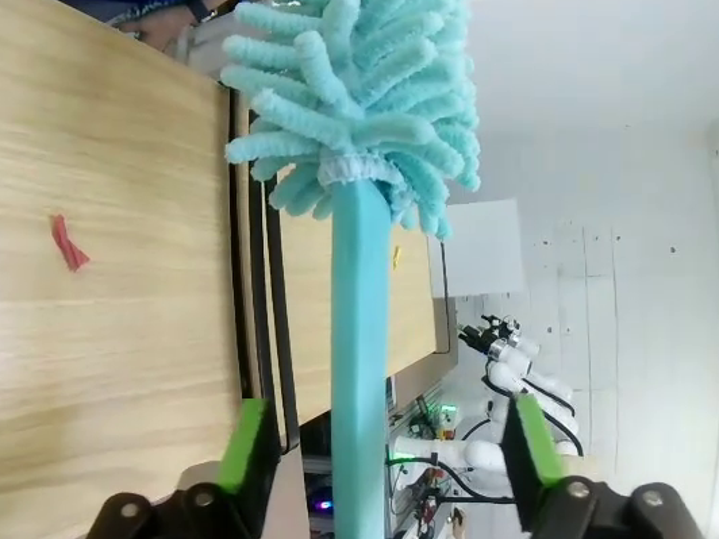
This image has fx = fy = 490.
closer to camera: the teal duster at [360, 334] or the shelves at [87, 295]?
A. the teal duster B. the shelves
A
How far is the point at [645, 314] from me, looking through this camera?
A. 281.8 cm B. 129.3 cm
A
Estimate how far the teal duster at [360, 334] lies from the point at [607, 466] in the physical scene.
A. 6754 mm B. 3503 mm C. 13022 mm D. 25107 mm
B
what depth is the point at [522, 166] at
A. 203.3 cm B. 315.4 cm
B
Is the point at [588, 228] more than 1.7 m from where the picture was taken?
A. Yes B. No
A
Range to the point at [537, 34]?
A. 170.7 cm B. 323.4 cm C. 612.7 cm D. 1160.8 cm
A
